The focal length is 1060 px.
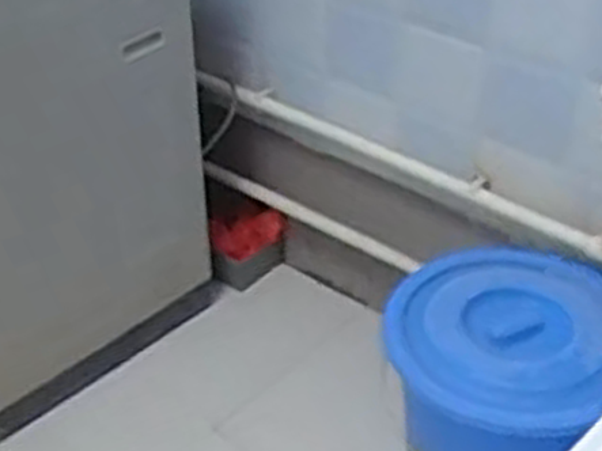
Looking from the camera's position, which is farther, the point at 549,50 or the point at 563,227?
the point at 563,227

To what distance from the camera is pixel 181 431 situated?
1.706m

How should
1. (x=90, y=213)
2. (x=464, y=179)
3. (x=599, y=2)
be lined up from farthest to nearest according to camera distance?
(x=90, y=213), (x=464, y=179), (x=599, y=2)

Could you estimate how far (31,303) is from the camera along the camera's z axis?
1738 mm

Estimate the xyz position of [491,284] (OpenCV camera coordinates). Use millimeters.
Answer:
(251, 78, 1436)

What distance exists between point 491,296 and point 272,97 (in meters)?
0.570

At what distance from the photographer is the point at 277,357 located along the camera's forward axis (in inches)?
70.53

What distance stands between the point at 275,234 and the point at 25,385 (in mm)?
516

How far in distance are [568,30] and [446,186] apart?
1.032 feet

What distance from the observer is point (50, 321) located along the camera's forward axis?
5.821 feet

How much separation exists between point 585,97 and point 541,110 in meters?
0.060

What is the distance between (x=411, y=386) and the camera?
4.614 feet

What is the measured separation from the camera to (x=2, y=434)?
166.5 cm

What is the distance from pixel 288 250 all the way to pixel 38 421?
542 mm

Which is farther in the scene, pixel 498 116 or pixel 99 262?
pixel 99 262

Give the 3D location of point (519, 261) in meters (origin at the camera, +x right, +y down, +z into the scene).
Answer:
(0.298, 0.049, 1.483)

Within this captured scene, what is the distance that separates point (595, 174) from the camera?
5.067 ft

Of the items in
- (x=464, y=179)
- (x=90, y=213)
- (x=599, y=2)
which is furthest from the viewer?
(x=90, y=213)

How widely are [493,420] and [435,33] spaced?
53.1 centimetres

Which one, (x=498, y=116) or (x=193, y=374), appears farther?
(x=193, y=374)

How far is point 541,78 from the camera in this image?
4.739ft

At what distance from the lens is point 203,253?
189.9 centimetres

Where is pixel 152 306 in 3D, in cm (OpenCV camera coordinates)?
(-26.0, 14.2, 185.7)
